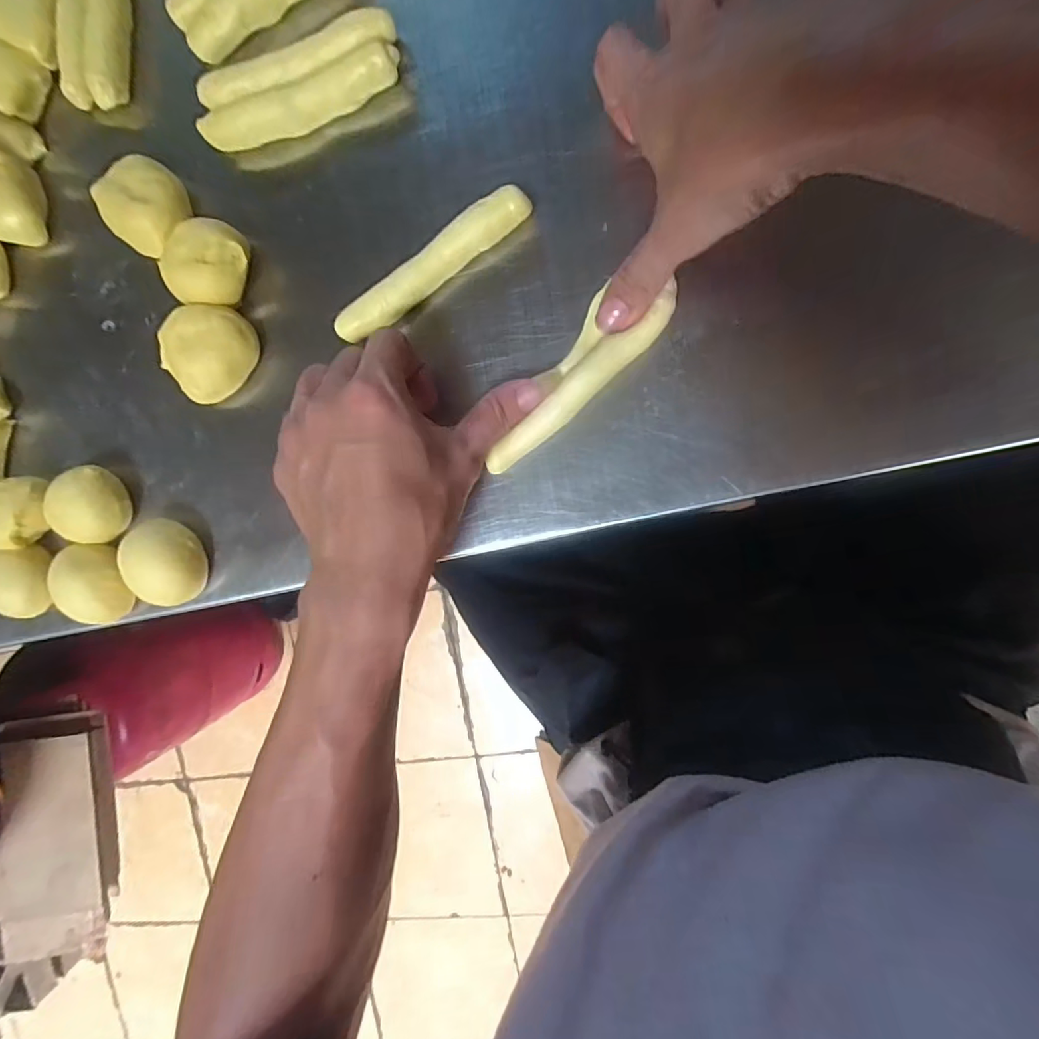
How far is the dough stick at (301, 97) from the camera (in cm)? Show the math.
Edge pixels: (204, 140), (400, 56)
Actual size: about 10.5 cm
Size in the image = sqrt((400 - 204)^2 + (140 - 56)^2) = 213 px
Focal length: about 520 px
Distance = focal length * actual size / size in the image = 520 * 10.5 / 213 = 25.6 cm
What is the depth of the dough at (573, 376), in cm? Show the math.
Edge pixels: (673, 280), (489, 473)
Actual size: about 12.9 cm
Size in the image = sqrt((673 - 489)^2 + (473 - 280)^2) = 267 px
Distance = focal length * actual size / size in the image = 520 * 12.9 / 267 = 25.1 cm
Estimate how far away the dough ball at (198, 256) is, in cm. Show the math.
Edge pixels: (157, 262), (250, 262)
Actual size: about 4.9 cm
Size in the image = 250 - 157 = 93 px
Distance = focal length * actual size / size in the image = 520 * 4.9 / 93 = 27.4 cm
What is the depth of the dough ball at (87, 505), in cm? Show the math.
Edge pixels: (42, 505), (133, 505)
Actual size: about 5.3 cm
Size in the image = 133 - 42 = 91 px
Distance = focal length * actual size / size in the image = 520 * 5.3 / 91 = 30.3 cm
